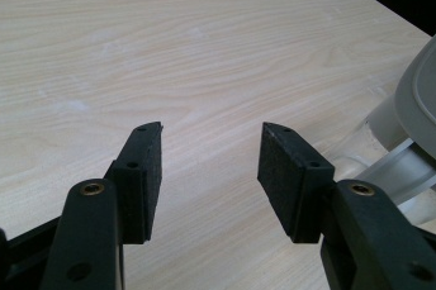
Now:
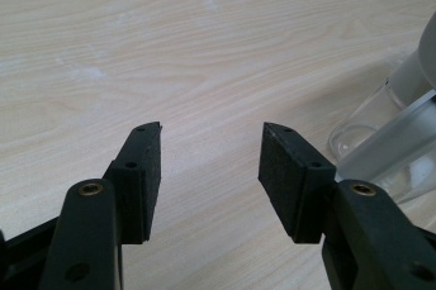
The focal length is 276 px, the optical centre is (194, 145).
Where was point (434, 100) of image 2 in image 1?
[411, 148]
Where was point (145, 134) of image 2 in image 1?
on the gripper
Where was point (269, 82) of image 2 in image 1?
[254, 113]
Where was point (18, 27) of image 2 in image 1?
[0, 58]
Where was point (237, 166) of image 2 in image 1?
[222, 203]
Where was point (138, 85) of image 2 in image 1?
[123, 118]
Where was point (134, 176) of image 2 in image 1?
on the gripper
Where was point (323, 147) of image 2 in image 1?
hidden
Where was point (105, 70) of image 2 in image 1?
[89, 102]
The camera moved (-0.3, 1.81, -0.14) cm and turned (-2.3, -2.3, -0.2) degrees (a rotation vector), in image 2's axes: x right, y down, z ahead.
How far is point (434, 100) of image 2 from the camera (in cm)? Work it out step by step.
Match in image 1: (411, 148)
Lens distortion: small
Corrected for the turn = (411, 148) rotated by (2.3, 2.3, 0.2) degrees = (430, 138)
Shift in y = 138 - 100 = 38 px
Pixels from centre = 138 - 145 = -7 px
Depth = (focal length × move down - pixels from centre × move ahead) / shift = (276 × 1.81 - (-7) × (-0.14)) / 38 = (499.56 - 0.98) / 38 = 498.58 / 38 = 13.1 cm
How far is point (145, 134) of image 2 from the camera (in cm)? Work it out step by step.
Match in image 1: it moves with the camera, so can't triangulate
Depth ≈ 10.0 cm
